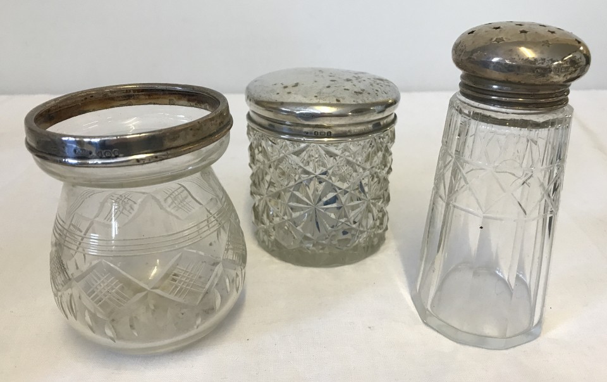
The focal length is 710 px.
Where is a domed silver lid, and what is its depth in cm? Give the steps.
Location: (321, 103)
Opposite edges: (246, 102), (397, 104)
Span in the image = √((397 - 246)² + (104 - 102)²) = 151 px
Physical span ≈ 7.4 cm
Distance from the camera = focal length × physical span / span in the image = 710 × 7.4 / 151 = 34.8 cm
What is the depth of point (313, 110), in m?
0.339
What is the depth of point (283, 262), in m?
0.386
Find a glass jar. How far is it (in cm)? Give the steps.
Location: (499, 184)
Opposite edges: (471, 344), (527, 25)
Span in the image = √((527 - 471)² + (344 - 25)²) = 324 px
Physical span ≈ 14.9 cm
Distance from the camera = focal length × physical span / span in the image = 710 × 14.9 / 324 = 32.7 cm
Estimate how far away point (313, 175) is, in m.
0.363
